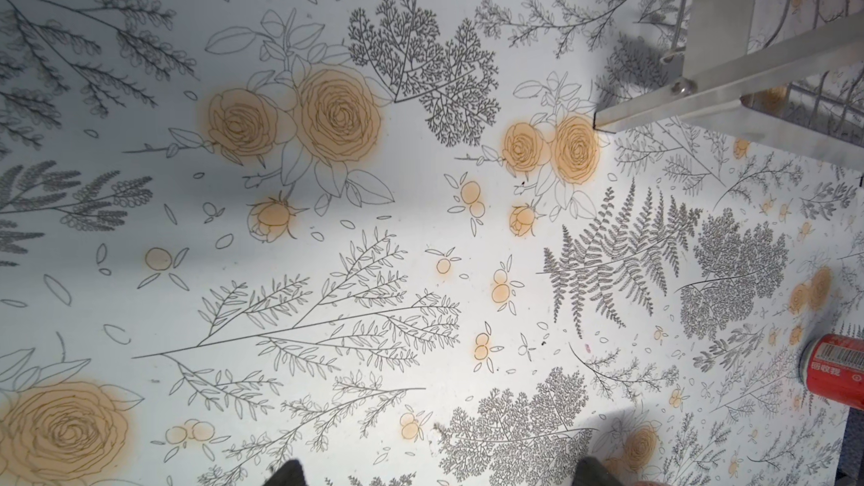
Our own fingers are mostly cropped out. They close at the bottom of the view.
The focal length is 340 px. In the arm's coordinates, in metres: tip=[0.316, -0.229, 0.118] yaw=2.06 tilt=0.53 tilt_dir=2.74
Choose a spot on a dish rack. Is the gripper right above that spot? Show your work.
Dish rack: pixel (797, 77)
Spot straight below the gripper: (361, 355)
Offset right in the image ≈ 0.161 m
Offset up in the image ≈ 0.120 m
Image right, in the arm's axes = (cos(yaw), sin(yaw)) = (cos(2.06), sin(2.06)) = (-0.470, 0.883)
Image up, in the arm's axes = (-sin(yaw), cos(yaw)) = (-0.883, -0.470)
Move = offset right · image right + offset up · image up = 0.161 · (-0.470, 0.883) + 0.120 · (-0.883, -0.470) = (-0.182, 0.086) m
Goal = tip + move = (0.316, -0.229) + (-0.182, 0.086) = (0.134, -0.143) m
Length of the move = √((-0.182)² + 0.086²) = 0.201 m
Lined up (within 0.02 m)? 0.201 ≥ 0.02, so no
